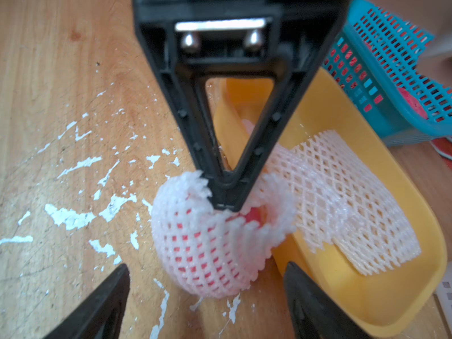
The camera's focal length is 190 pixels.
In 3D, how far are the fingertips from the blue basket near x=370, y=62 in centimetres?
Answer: 24.9
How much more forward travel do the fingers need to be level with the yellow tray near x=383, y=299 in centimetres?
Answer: 3.6
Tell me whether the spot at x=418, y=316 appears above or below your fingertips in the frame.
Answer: below
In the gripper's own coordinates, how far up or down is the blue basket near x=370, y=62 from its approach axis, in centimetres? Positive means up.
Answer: 8.7
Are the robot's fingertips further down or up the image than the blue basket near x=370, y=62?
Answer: down
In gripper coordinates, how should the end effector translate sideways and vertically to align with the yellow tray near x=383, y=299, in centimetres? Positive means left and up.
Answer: (-14.9, -8.1)
